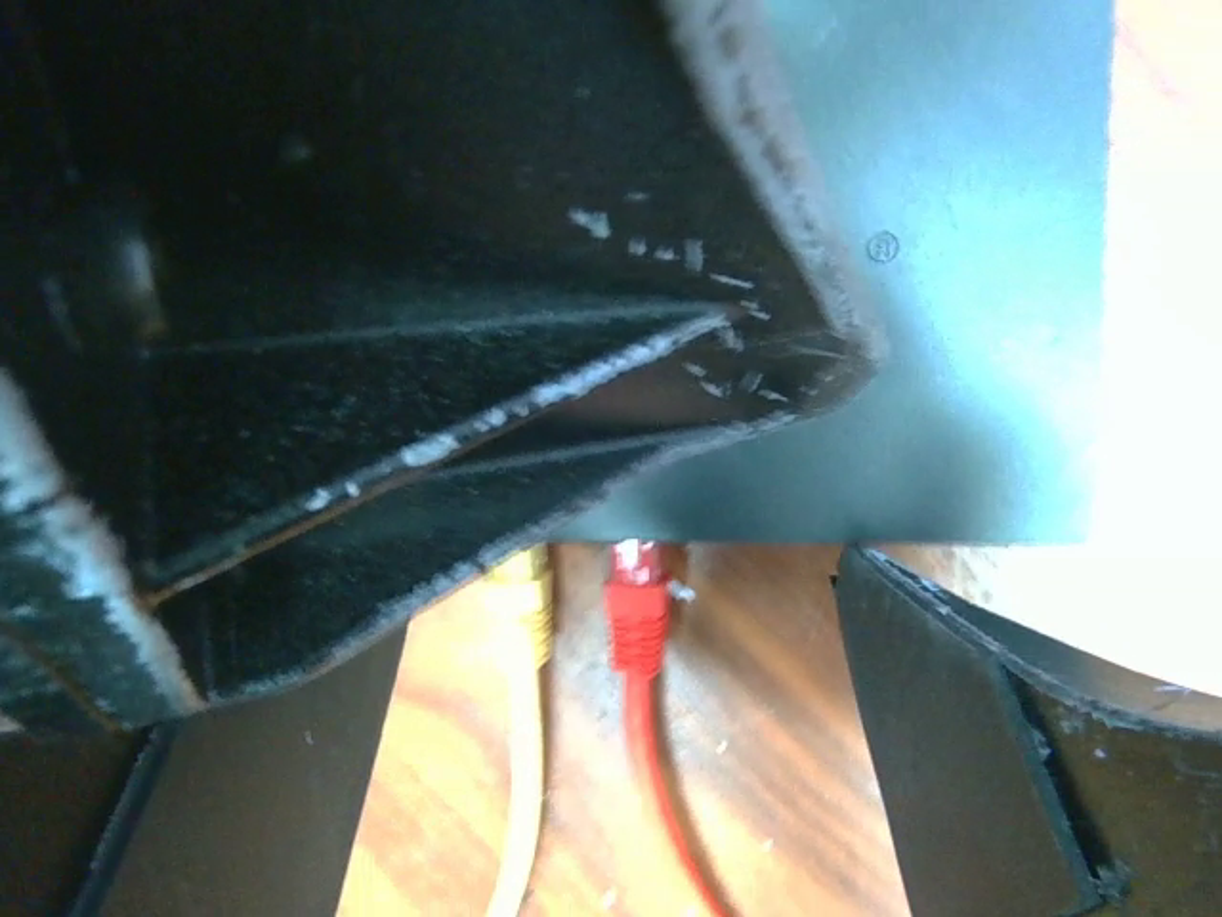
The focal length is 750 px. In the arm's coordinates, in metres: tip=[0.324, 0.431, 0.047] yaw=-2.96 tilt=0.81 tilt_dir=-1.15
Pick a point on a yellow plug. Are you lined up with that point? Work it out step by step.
Yellow plug: pixel (516, 583)
Going straight down, the gripper lands at: (634, 547)
Error right in the picture ≈ -0.028 m
Error up in the picture ≈ -0.009 m
Picture right, in the arm's axes = (cos(yaw), sin(yaw)) = (cos(-2.96), sin(-2.96)) = (-0.984, -0.181)
Picture up, in the arm's axes = (-sin(yaw), cos(yaw)) = (0.181, -0.984)
Move = error right × picture right + error up × picture up = -0.028 × (-0.984, -0.181) + (-0.009) × (0.181, -0.984) = (0.026, 0.014) m
New position = tip + move = (0.324, 0.431) + (0.026, 0.014) = (0.350, 0.445) m
Length of the move = √(0.026² + 0.014²) = 0.030 m
Lined up (within 0.02 m)? 0.030 ≥ 0.02, so no
